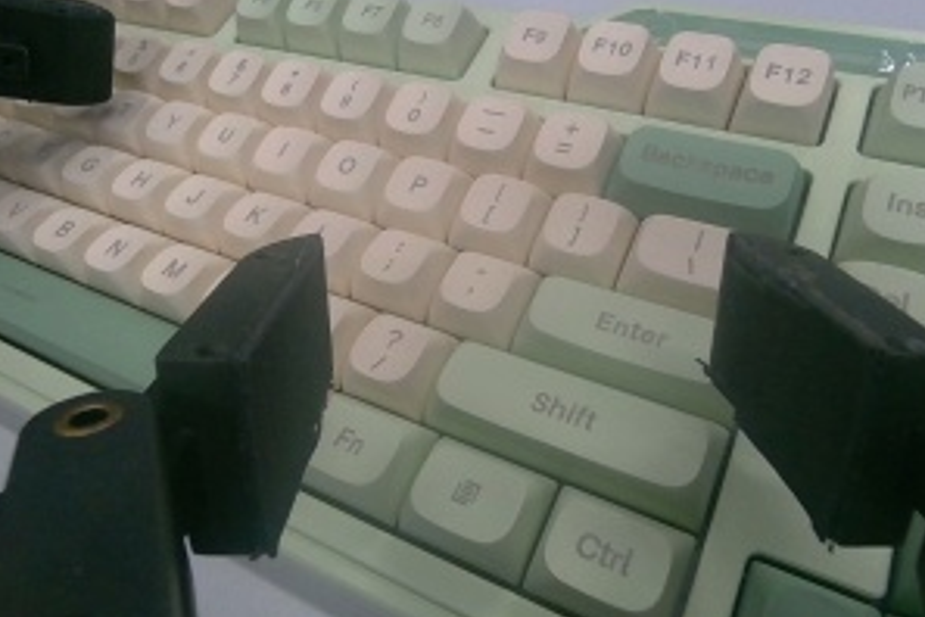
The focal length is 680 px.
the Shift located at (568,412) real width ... 1.6 cm
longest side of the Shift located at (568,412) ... 4.8 cm
